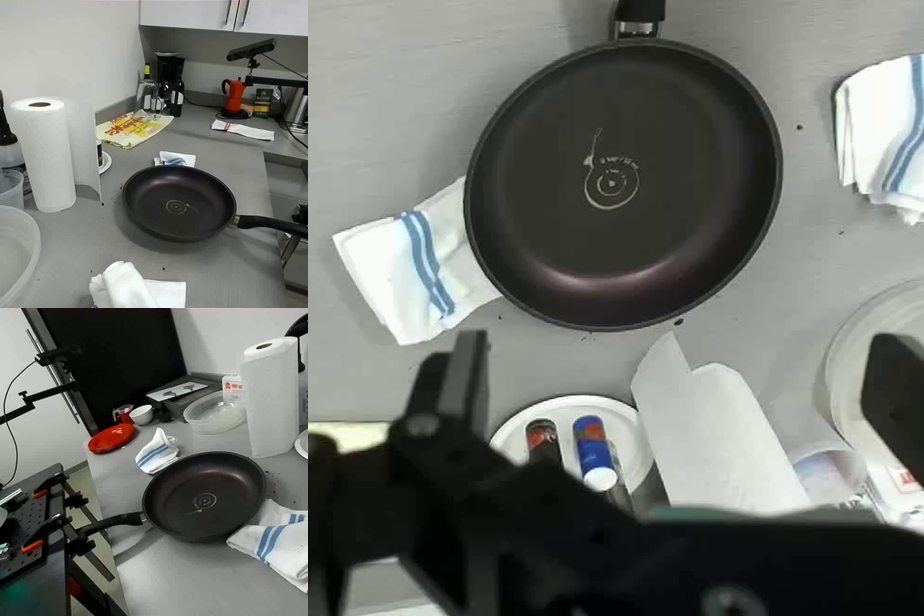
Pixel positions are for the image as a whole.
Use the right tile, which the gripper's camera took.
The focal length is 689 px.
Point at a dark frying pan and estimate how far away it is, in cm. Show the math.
Pixel: (624, 222)
Edges: (519, 308), (726, 62)
Apparent span = sqrt((726 - 519)**2 + (308 - 62)**2) = 322 px
Real span ~ 31.6 cm
Depth = focal length * real span / apparent span = 689 * 31.6 / 322 = 67.6 cm
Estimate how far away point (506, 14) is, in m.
0.631
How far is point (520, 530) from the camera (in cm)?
8.7
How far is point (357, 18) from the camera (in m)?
0.620
